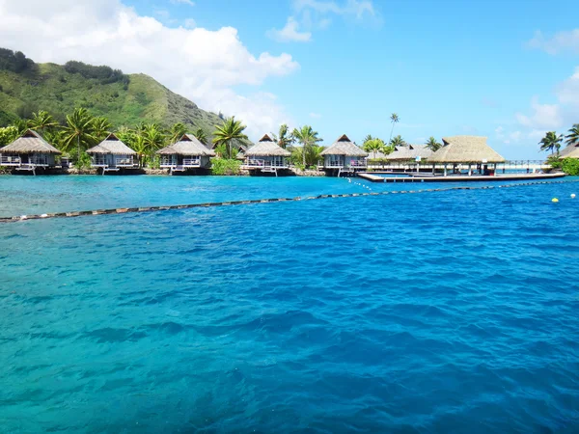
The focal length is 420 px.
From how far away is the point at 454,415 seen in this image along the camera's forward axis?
14.3 feet

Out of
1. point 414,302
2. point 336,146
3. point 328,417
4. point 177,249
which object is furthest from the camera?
point 336,146

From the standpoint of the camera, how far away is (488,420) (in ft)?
14.0

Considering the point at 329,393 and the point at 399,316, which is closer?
the point at 329,393

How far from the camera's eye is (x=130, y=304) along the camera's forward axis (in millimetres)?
7469

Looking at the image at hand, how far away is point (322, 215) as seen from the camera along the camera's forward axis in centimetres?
2006

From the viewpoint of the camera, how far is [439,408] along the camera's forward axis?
175 inches

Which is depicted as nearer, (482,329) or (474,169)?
(482,329)

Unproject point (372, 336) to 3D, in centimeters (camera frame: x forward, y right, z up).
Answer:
(623, 122, -177)

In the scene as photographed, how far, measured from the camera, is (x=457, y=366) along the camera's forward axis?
533cm

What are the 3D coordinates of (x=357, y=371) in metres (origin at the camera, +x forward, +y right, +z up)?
(5.20, 0.84, -1.92)

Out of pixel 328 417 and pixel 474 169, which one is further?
pixel 474 169

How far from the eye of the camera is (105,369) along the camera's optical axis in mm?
5289

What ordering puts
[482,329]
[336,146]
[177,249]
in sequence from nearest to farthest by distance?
[482,329], [177,249], [336,146]

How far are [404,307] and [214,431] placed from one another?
4426 mm

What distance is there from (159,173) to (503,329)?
57.5 metres

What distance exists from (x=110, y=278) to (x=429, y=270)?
284 inches

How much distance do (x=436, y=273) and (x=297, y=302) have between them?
383 cm

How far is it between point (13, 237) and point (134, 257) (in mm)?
5349

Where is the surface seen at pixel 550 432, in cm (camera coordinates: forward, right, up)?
(405, 252, -208)

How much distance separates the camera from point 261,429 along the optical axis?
4094 millimetres

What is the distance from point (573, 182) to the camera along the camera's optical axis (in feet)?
148

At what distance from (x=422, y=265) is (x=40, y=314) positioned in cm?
819
